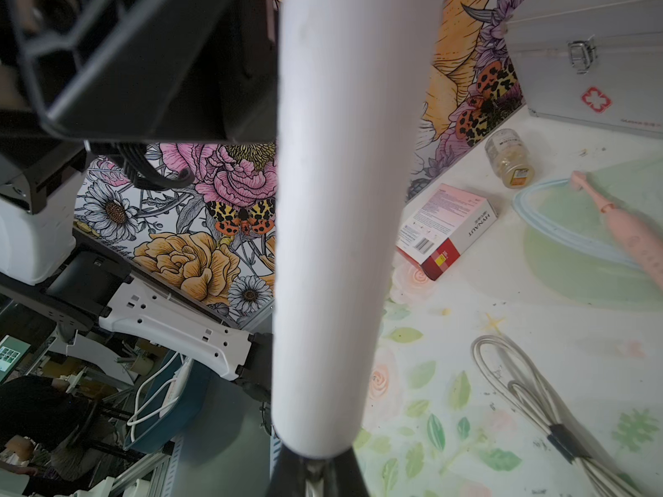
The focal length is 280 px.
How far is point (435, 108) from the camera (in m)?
0.571
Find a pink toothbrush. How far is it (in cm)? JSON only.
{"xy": [630, 229], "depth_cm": 29.0}
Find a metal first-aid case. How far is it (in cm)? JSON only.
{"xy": [620, 59], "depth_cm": 31.0}
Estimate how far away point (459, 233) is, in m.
0.420
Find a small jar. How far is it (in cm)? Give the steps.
Location: (508, 154)
Endpoints: (494, 133), (525, 185)
Span in the image = sqrt((525 - 494)^2 + (185 - 133)^2) = 61 px
Actual span ≈ 9.5 cm
Distance from the camera = focal length * actual span / span in the image = 280 * 9.5 / 61 = 43.6 cm
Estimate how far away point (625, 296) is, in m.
0.281
